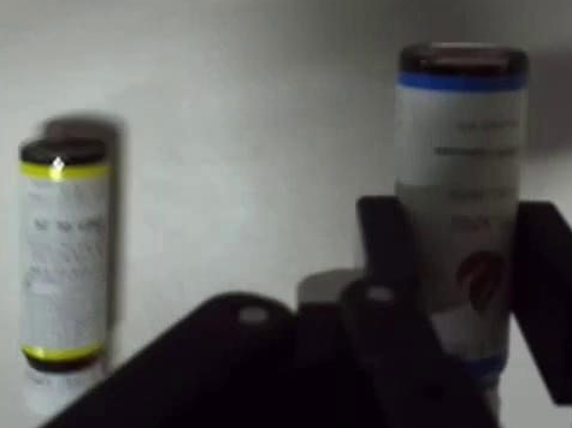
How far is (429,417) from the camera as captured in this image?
0.308 ft

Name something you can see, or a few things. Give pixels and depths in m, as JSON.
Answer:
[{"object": "blue-banded vial", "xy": [459, 144], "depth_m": 0.157}, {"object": "yellow-banded vial", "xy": [64, 253], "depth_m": 0.235}]

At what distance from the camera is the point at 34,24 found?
0.241 m

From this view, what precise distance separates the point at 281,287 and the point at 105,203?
0.186 feet

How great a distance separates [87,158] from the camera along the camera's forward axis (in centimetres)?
23.6

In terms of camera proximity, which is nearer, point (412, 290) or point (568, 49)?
point (412, 290)

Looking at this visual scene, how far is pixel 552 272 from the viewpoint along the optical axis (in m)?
0.143

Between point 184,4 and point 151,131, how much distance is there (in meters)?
0.037

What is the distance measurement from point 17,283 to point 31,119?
0.050 meters

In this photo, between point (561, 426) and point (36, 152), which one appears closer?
point (36, 152)

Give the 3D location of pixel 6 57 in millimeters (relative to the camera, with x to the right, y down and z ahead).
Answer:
(-77, -44, 244)

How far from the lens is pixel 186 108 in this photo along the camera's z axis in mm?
245

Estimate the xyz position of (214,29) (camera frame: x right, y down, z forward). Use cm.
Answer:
(-1.9, -5.0, 23.8)

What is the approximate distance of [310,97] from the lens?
0.242 m

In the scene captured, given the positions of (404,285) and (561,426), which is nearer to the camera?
(404,285)

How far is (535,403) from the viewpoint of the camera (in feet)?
0.857

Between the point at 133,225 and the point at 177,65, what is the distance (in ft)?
0.160

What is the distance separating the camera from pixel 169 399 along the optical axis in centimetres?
10.3
